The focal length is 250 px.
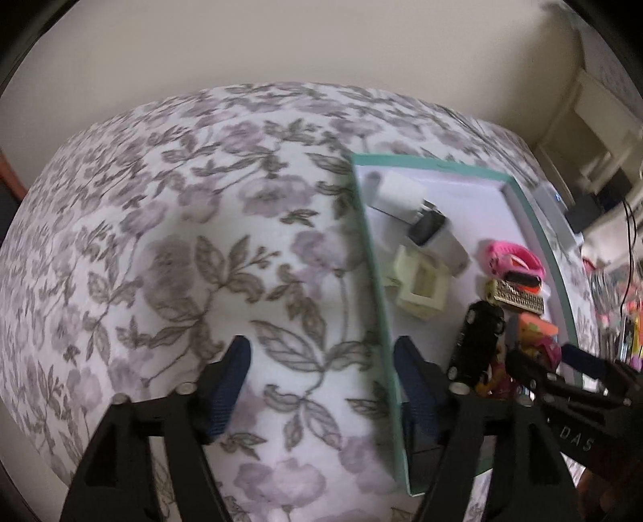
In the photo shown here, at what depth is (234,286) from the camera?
0.632ft

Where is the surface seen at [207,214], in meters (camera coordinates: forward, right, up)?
(0.221, -0.111, 0.061)

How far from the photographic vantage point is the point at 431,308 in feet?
0.53

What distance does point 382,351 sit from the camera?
0.18 m

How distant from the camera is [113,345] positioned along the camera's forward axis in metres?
0.16

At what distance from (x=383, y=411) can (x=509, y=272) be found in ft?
0.54

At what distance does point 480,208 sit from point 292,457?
12.32 inches

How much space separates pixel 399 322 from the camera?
0.18 metres

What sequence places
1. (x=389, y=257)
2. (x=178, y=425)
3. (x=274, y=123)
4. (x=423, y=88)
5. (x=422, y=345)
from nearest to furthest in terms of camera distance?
(x=178, y=425) < (x=422, y=345) < (x=389, y=257) < (x=274, y=123) < (x=423, y=88)

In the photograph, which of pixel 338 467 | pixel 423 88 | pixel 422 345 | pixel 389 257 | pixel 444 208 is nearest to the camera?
pixel 338 467

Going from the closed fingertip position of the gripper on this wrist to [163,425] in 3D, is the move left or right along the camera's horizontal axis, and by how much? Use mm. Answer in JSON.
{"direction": "left", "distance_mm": 49}

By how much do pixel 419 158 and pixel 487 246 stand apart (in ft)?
0.39

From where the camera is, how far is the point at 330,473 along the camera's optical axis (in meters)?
0.14

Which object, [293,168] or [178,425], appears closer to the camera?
[178,425]

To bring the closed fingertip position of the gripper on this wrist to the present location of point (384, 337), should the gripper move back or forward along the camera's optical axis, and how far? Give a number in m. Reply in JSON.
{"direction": "forward", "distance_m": 0.036}

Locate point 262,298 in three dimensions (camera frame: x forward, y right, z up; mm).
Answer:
(190, -46, -17)

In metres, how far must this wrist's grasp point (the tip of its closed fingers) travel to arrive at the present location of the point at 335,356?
0.05

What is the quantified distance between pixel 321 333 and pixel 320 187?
145 mm

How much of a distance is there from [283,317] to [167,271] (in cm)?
11.7

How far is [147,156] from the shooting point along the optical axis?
0.26m

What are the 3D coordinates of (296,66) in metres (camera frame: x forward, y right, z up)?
(0.332, -0.045, 0.386)

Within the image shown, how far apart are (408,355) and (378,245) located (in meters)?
0.13

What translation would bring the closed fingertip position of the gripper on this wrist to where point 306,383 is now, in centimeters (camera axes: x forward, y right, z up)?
(3.5, -1.0, -4.2)

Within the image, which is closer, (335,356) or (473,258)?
(335,356)

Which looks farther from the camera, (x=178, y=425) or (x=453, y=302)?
(x=453, y=302)

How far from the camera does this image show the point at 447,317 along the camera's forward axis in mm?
186

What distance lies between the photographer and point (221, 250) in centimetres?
20.5
